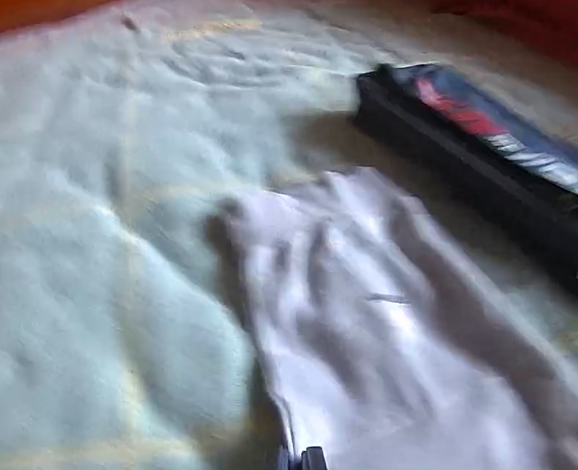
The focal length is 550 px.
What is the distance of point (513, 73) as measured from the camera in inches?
17.40

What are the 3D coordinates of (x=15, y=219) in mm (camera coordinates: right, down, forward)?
(-153, -14, 281)

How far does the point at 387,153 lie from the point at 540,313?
0.14m

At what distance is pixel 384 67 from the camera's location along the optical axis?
0.33 meters

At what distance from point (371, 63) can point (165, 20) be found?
1.038 feet

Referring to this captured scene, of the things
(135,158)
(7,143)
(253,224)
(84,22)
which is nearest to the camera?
(253,224)

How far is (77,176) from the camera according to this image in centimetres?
31.4

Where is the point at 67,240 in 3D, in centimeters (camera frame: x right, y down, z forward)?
(-11.2, 0.0, 26.1)

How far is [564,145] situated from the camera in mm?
273

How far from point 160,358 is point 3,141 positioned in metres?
0.27

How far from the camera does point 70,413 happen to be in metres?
0.18

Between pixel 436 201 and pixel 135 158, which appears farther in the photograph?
pixel 135 158

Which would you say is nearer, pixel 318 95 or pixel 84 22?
pixel 318 95

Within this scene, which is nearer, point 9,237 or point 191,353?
point 191,353

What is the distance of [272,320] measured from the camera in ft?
0.70

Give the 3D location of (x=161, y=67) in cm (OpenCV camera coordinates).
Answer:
(-11.5, -15.6, 47.6)

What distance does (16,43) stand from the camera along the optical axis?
0.65 metres

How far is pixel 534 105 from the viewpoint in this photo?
1.272ft

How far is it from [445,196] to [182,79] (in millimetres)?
259

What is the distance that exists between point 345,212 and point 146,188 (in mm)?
111

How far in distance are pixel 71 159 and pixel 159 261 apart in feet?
0.45

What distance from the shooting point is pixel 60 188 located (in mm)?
304

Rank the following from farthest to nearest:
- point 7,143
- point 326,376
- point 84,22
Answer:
point 84,22, point 7,143, point 326,376
